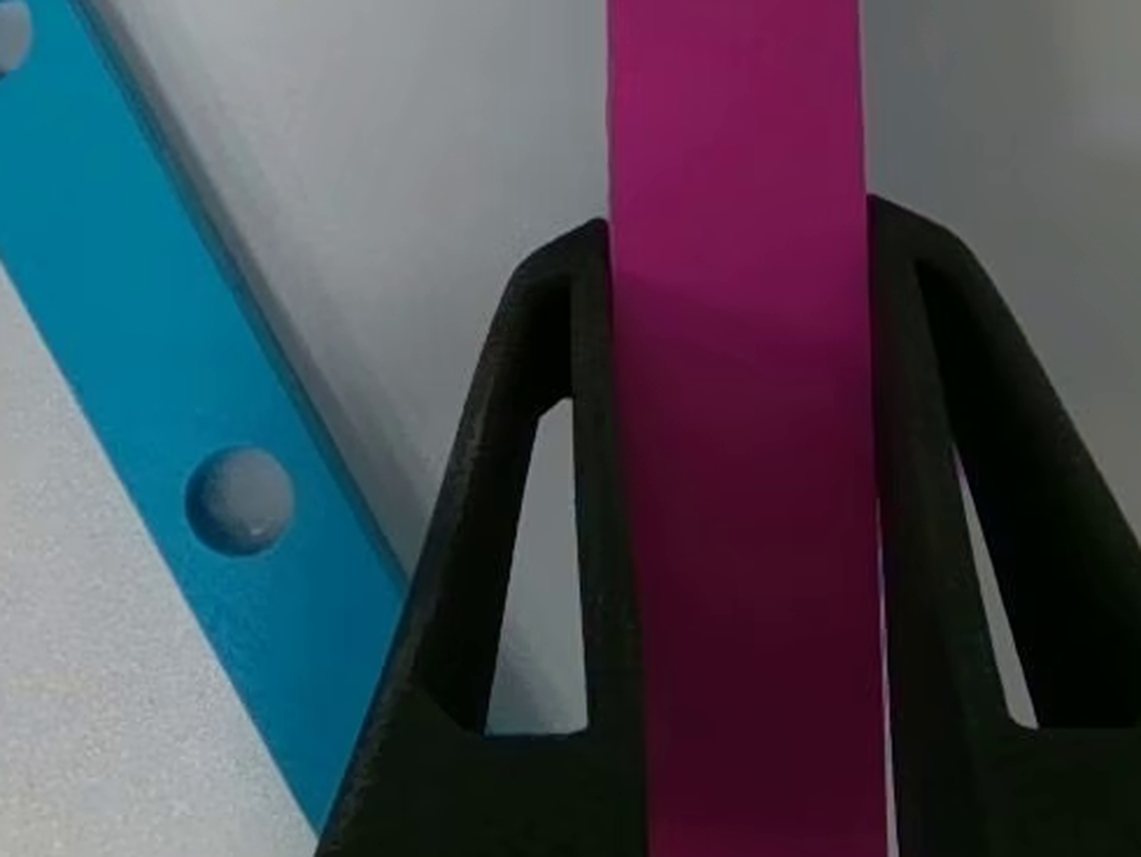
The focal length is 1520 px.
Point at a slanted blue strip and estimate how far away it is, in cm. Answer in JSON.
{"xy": [138, 338], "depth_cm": 14.0}
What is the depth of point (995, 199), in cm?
14.2
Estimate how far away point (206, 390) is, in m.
0.14
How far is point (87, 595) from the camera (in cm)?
14.6
